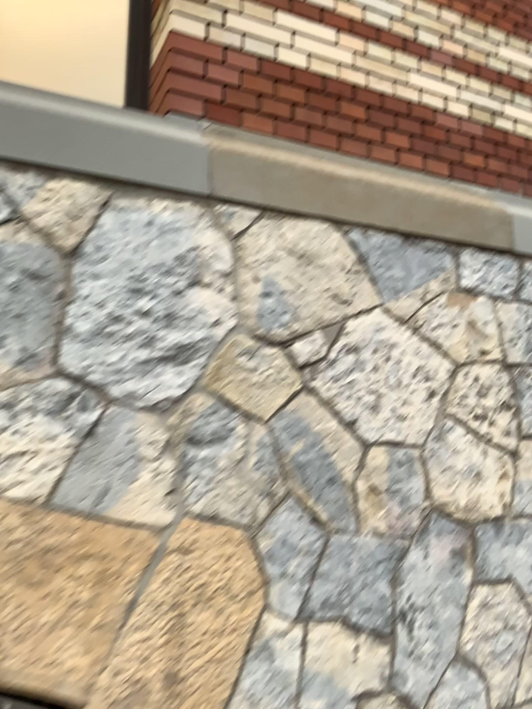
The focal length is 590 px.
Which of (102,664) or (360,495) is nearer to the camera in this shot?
(102,664)

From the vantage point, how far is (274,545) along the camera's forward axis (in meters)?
1.68

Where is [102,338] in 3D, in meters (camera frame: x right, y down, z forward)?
(-0.43, -0.02, 1.57)

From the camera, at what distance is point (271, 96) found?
2.07 meters

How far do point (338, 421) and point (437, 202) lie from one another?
0.93 m

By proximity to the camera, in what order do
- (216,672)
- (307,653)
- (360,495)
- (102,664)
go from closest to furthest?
(102,664), (216,672), (307,653), (360,495)

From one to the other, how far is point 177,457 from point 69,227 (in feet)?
2.23

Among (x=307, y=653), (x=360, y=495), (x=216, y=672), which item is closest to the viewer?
(x=216, y=672)

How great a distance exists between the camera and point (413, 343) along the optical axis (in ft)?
6.66

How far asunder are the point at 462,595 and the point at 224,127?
1748 millimetres

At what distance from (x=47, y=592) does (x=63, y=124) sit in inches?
47.7

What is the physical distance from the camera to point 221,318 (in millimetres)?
1724

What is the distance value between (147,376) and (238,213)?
58 centimetres

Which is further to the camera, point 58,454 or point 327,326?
point 327,326

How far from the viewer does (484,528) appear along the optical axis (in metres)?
2.03

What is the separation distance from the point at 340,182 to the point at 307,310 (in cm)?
48

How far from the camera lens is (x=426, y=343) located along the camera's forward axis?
2.06 m

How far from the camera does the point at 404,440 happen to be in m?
1.95

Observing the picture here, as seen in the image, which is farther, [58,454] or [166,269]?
[166,269]

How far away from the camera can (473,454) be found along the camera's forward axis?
2070 millimetres

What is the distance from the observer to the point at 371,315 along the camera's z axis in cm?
197

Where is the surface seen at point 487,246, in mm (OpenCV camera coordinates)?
(844, -380, 2242)

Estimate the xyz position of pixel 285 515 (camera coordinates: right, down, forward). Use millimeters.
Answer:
(60, 489, 1718)
